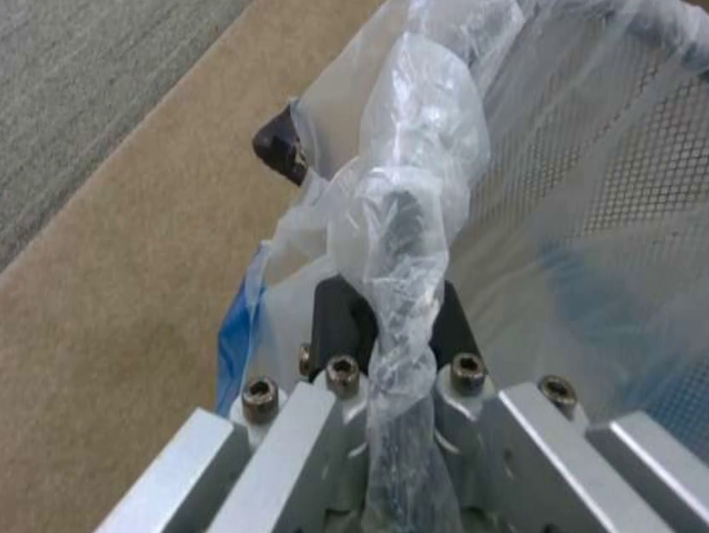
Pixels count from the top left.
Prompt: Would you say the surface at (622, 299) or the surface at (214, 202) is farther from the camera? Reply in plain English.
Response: Of the surface at (622, 299) and the surface at (214, 202), the more remote from the camera is the surface at (214, 202).

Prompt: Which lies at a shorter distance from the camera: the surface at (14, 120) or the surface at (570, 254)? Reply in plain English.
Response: Checking the surface at (14, 120) against the surface at (570, 254), the one with less depth is the surface at (570, 254).

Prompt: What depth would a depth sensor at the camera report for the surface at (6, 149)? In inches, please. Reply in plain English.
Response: The z-distance from the camera to the surface at (6, 149) is 19.2 inches.

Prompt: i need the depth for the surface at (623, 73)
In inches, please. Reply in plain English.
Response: The photo places the surface at (623, 73) at a depth of 6.5 inches.

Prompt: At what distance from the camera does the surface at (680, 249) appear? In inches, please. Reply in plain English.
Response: The camera sees the surface at (680, 249) at a depth of 7.7 inches.

